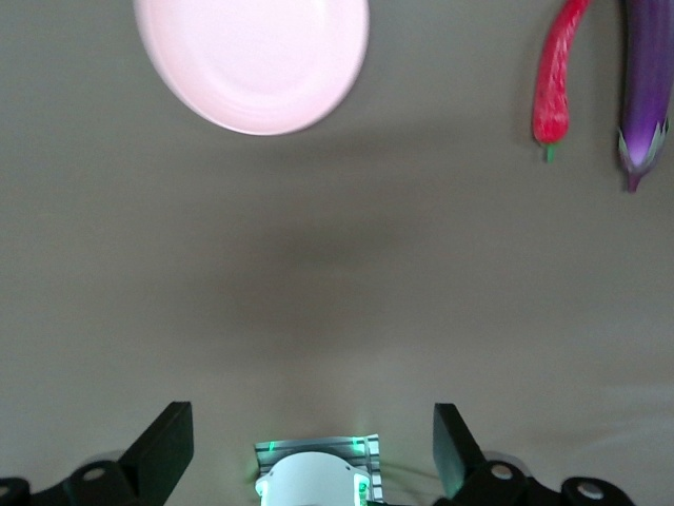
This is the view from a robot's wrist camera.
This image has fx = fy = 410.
Input: Holding the red chili @ column 551, row 104 still, which way must the gripper be shifted, left or right as the camera sees it, to end up at the red chili @ column 551, row 104?
Options: left | right
Output: right
Input: If the red chili @ column 551, row 104 gets towed away from the middle of the image, which side goes first, left or right?
Options: left | right
Output: right
